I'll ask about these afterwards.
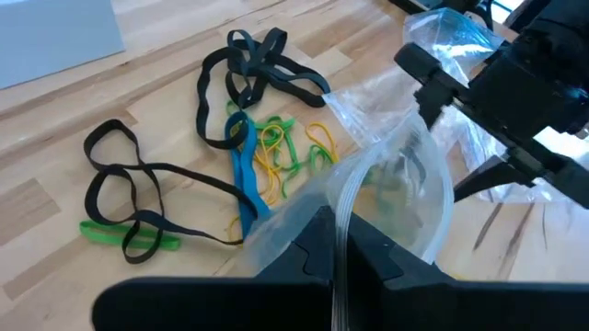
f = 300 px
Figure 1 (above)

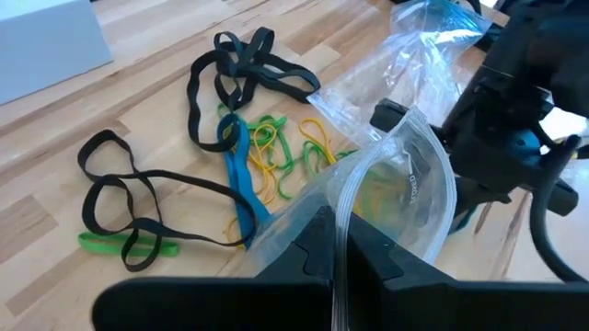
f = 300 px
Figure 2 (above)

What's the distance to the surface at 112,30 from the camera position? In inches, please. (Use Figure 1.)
Roughly 13.7 inches.
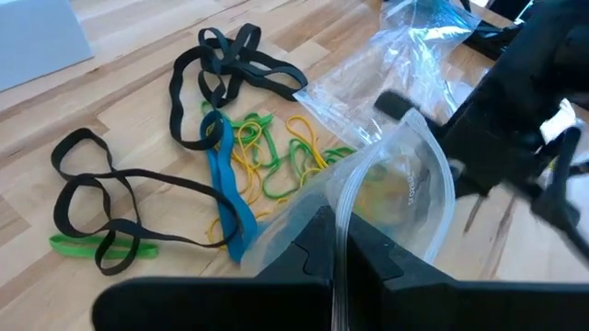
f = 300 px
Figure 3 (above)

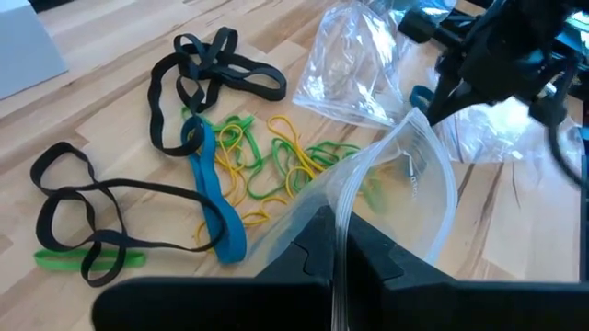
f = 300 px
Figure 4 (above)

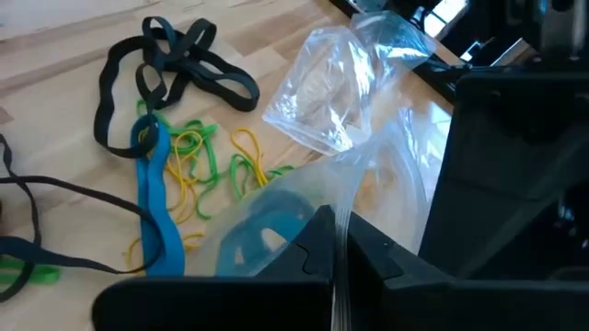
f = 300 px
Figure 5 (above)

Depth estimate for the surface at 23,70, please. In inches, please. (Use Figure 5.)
Somewhere near 10.9 inches.
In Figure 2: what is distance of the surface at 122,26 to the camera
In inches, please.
Around 16.5 inches.
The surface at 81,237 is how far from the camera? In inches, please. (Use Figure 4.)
It's 10.1 inches away.
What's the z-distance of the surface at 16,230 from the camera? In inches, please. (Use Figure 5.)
Depth: 8.5 inches.
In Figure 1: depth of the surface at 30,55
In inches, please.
Somewhere near 12.1 inches.
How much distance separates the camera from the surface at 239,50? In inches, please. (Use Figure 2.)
Approximately 15.6 inches.
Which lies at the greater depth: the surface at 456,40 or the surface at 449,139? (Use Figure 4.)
That's the surface at 449,139.
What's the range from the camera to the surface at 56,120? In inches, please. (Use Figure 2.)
12.5 inches or so.
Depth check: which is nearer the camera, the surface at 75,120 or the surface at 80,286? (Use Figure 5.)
The surface at 80,286 sits closer.
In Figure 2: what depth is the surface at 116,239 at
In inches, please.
Roughly 10.2 inches.
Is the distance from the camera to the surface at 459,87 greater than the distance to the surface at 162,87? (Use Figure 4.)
no
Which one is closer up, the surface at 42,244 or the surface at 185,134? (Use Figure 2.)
The surface at 42,244 is nearer the lens.
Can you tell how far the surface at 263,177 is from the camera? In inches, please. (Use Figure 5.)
That's 12.3 inches.
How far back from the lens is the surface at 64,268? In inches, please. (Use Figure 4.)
Somewhere near 9.5 inches.
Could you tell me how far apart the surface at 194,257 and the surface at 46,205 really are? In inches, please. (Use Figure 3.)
Roughly 5.5 inches.
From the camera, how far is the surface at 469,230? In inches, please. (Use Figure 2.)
Its depth is about 12.9 inches.
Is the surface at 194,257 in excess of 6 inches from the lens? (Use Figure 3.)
yes
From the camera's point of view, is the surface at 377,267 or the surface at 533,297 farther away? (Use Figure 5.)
That would be the surface at 377,267.
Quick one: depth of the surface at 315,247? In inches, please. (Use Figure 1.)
Roughly 2.8 inches from the viewpoint.
